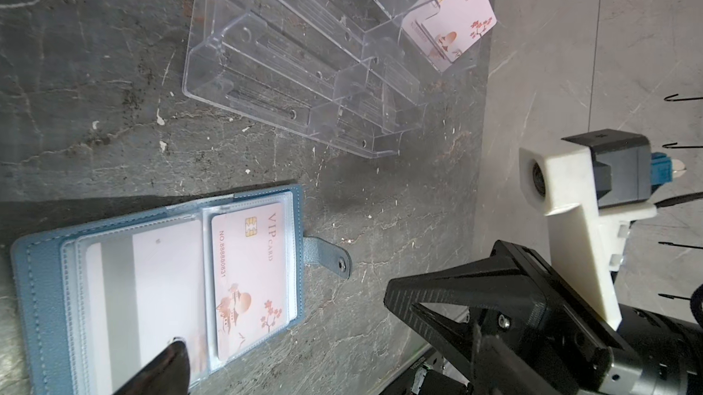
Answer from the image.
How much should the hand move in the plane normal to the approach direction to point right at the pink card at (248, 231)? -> left by 5 cm / down by 3 cm
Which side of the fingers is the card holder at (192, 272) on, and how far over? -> left by 8 cm
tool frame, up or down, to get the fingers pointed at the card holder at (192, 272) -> down
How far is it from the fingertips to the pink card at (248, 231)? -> approximately 12 cm
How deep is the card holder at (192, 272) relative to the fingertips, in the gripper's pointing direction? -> approximately 7 cm
